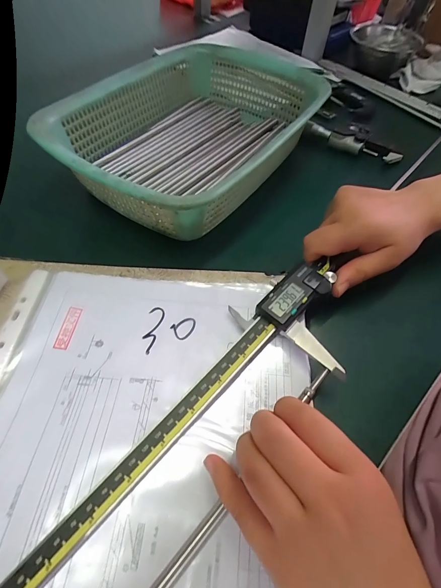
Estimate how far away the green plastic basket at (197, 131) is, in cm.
33.3
